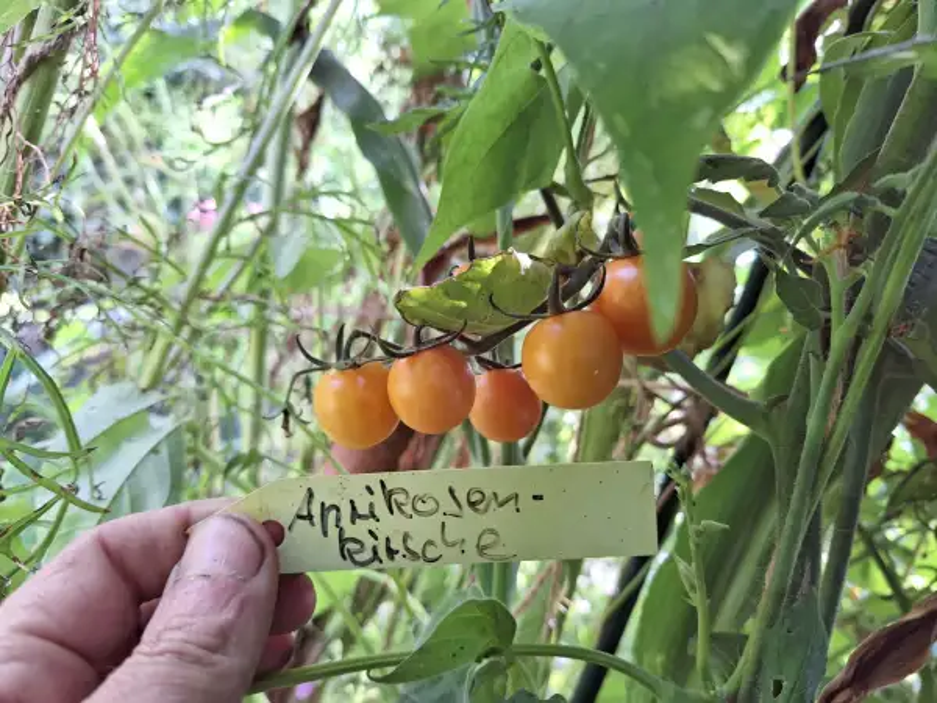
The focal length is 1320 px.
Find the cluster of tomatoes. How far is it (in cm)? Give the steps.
Location: (503, 392)
Endpoints: (322, 427), (694, 311)
Size in the image = sqrt((694 - 322)**2 + (427 - 311)**2) = 390 px
Physical size ~ 9.1 cm
Depth = focal length * physical size / size in the image = 1320 * 9.1 / 390 = 30.8 cm
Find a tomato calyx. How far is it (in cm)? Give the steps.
Location: (556, 297)
Endpoints: (503, 314), (605, 278)
Size in the image = sqrt((605 - 503)**2 + (314 - 278)**2) = 108 px
Physical size ~ 2.4 cm
Depth = focal length * physical size / size in the image = 1320 * 2.4 / 108 = 29.3 cm
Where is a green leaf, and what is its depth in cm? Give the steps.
Location: (497, 141)
Endpoints: (422, 263), (534, 44)
Size in the image = sqrt((534 - 422)**2 + (263 - 44)**2) = 246 px
Physical size ~ 6.1 cm
Depth = focal length * physical size / size in the image = 1320 * 6.1 / 246 = 32.7 cm
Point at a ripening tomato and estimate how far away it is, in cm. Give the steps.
Location: (572, 360)
Endpoints: (522, 367), (620, 350)
Size in the image = sqrt((620 - 522)**2 + (367 - 350)**2) = 99 px
Physical size ~ 2.2 cm
Depth = focal length * physical size / size in the image = 1320 * 2.2 / 99 = 29.3 cm
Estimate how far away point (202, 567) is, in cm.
31.8
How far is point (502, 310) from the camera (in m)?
0.297
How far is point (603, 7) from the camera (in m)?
0.219
